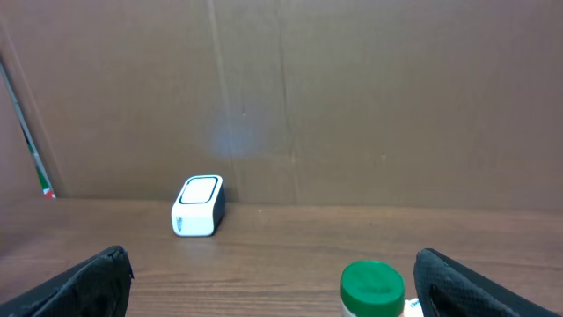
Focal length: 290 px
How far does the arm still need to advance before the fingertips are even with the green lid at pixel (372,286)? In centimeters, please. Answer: 14.1 centimetres
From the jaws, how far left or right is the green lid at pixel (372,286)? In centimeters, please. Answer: right 9.6 centimetres
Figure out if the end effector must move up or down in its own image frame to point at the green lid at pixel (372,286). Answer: down
